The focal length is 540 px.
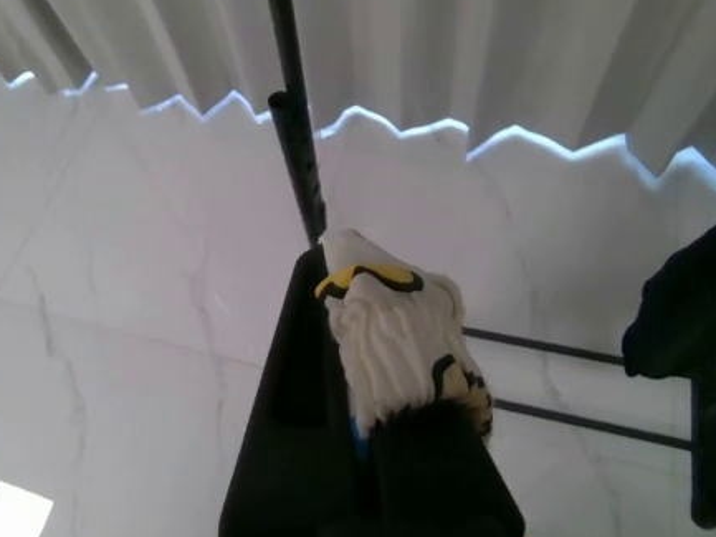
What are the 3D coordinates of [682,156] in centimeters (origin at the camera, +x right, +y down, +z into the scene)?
(73.4, -25.8, 133.3)

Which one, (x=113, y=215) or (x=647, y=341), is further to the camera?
(x=113, y=215)

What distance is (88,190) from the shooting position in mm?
1364

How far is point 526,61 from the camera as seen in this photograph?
3.872 ft

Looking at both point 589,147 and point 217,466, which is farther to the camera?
point 589,147

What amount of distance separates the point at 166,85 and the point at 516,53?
35.77 inches

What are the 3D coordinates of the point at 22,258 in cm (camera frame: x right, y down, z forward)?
(-85.0, -2.6, 126.5)

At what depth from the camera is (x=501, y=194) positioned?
4.331 feet

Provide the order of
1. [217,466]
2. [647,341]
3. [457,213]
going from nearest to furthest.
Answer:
[647,341], [217,466], [457,213]

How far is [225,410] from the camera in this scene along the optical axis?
110.6cm

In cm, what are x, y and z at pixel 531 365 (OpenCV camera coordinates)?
(34.6, 19.9, 114.4)

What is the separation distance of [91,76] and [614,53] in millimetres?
1371

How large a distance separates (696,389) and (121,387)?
1.159 meters

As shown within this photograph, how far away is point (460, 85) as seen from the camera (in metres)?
1.283

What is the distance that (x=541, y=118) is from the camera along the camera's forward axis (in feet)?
4.274

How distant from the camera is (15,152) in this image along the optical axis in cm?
142.4

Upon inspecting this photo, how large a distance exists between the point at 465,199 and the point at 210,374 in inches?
28.18

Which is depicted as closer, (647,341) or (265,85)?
(647,341)

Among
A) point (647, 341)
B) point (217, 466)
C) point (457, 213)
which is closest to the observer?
point (647, 341)

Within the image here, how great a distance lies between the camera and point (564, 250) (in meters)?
1.253

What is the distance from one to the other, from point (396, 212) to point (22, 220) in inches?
38.20

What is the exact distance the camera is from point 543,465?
1060 mm

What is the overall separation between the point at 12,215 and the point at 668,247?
158.4cm
